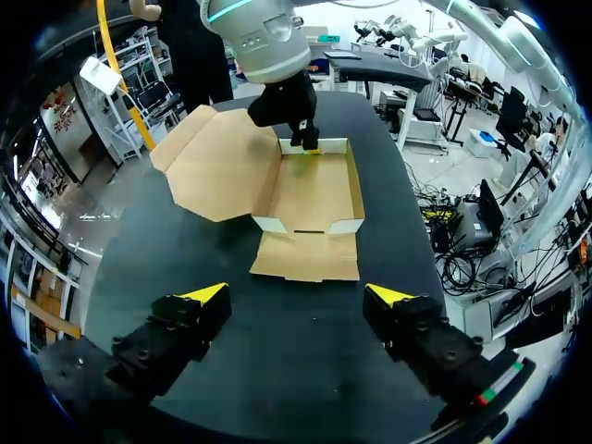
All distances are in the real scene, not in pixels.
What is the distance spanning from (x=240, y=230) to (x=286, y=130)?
0.956ft

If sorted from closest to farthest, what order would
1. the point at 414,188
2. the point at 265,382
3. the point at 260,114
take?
the point at 265,382 < the point at 260,114 < the point at 414,188

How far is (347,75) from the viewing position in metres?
0.986

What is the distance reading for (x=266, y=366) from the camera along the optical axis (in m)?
0.180

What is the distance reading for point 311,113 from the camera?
261 mm

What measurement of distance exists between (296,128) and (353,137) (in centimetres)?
19.2

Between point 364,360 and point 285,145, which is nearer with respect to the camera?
point 364,360

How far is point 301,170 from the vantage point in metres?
0.358

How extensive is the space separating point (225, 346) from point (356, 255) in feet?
0.700

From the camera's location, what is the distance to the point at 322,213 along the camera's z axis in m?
0.297

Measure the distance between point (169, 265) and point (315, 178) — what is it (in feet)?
0.971

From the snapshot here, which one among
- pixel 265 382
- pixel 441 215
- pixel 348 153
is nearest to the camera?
pixel 265 382

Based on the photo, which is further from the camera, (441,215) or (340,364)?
(441,215)

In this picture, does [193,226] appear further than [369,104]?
No

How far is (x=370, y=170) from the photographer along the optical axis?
34.7 centimetres

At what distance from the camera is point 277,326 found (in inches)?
8.31

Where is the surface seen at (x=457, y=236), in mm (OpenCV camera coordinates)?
(904, 109, 830)

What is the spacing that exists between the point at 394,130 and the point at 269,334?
6.575 feet

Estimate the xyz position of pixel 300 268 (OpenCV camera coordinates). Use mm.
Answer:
(3, 67, 247)

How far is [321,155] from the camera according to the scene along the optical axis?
0.379m

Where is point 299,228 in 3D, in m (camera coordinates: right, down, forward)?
(0.002, 0.017, 0.285)

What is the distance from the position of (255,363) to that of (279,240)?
0.172m

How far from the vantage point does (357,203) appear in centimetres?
28.2
